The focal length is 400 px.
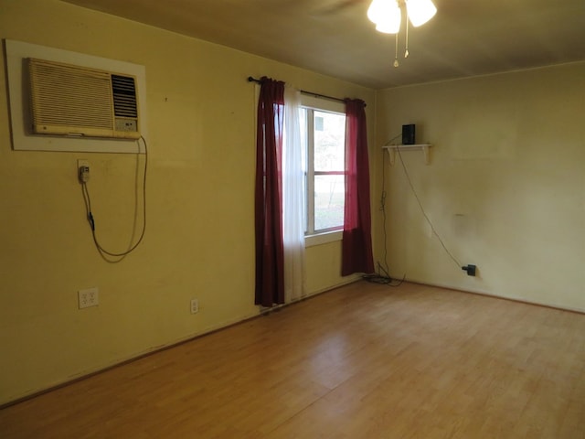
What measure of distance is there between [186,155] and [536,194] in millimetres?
3418

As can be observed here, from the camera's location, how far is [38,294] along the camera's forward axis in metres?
2.41

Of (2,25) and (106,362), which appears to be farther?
(106,362)

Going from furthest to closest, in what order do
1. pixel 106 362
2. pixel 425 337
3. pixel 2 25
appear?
1. pixel 425 337
2. pixel 106 362
3. pixel 2 25

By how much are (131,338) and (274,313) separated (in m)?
1.39

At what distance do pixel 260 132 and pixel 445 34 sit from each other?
5.41 feet

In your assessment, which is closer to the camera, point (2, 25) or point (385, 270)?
point (2, 25)

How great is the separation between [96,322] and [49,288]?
39 centimetres

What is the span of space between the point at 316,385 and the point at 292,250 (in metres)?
1.56

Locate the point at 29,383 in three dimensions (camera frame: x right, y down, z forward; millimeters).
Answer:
(-1583, 988, 2402)

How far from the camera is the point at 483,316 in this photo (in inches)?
148

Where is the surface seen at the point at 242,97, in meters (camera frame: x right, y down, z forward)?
(-0.43, -1.06, 3.47)

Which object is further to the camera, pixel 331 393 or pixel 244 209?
pixel 244 209

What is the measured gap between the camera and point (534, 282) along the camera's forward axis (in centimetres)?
410

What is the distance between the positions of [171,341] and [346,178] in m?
2.63

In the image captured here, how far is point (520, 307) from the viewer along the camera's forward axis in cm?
401

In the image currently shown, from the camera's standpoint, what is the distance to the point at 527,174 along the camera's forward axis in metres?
4.04

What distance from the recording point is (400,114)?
4.89m

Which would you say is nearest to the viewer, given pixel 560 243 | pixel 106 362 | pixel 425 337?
pixel 106 362

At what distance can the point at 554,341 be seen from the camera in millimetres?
3203

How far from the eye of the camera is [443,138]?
457 centimetres

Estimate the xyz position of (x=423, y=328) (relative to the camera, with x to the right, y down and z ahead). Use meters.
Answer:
(1.14, 0.95, 3.48)

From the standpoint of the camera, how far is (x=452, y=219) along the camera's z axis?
4.59 meters
